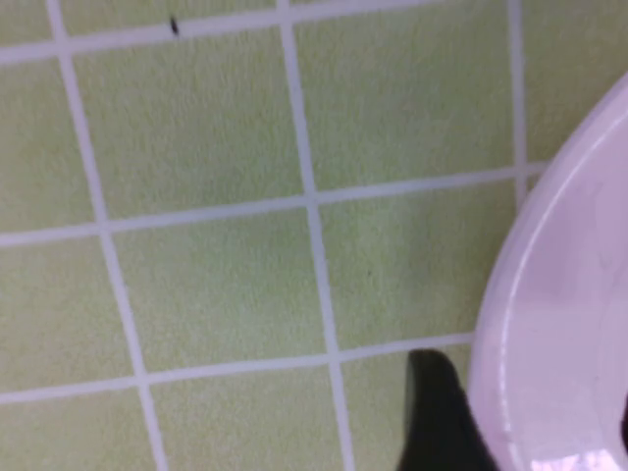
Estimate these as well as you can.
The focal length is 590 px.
Depth to the spot at (x=145, y=135), please. [inches] -> About 5.8 in
Measure the spot at (x=202, y=89) to the spot at (x=114, y=229), straight line. [inches] -> About 1.7 in
Calculate the distance from the spot at (x=136, y=387) to the spot at (x=352, y=131). [inches] -> About 3.6 in
Compute the depth of the spot at (x=114, y=229) in camera coordinates. [inches] -> About 6.0 in
Checking: how far is the spot at (x=136, y=387) from my camera right now in inches? -> About 6.5 in
Distance of the spot at (x=100, y=316) from the lens in inches? -> About 6.2 in
